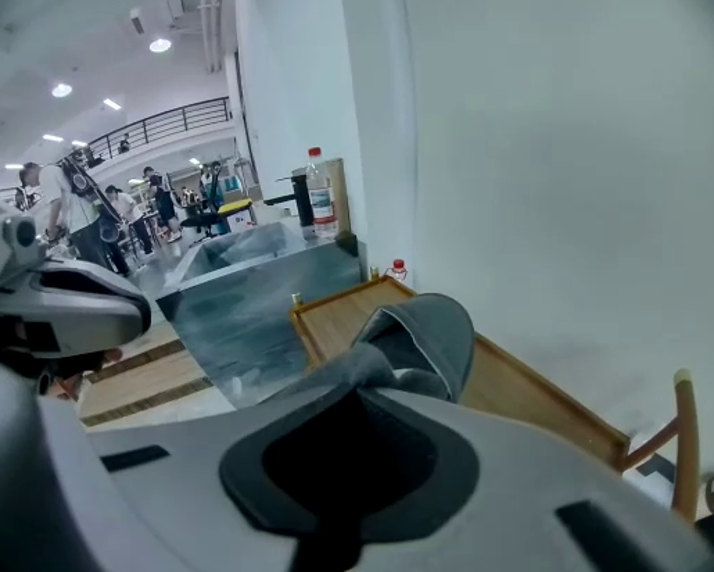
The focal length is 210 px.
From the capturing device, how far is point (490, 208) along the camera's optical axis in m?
0.399

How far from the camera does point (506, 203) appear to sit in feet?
1.188

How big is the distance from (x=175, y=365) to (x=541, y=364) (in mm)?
1787

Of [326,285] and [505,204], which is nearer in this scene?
[505,204]

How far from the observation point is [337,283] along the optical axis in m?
0.580

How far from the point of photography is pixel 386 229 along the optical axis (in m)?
0.578

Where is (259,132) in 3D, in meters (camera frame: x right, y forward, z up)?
(-0.867, 1.504, 1.360)

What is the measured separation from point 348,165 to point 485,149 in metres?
0.342

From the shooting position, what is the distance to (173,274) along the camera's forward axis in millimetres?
459

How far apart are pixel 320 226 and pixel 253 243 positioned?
0.447 metres

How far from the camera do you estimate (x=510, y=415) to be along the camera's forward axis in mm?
246

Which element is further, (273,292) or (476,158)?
(273,292)

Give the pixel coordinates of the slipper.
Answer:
[426, 336]

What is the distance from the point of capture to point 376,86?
391 millimetres

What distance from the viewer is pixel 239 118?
367.7 cm

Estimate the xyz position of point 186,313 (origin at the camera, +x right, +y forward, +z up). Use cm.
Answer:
(-39.1, 40.1, -6.4)

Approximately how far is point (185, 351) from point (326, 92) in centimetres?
163.8

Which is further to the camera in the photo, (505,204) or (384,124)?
(384,124)
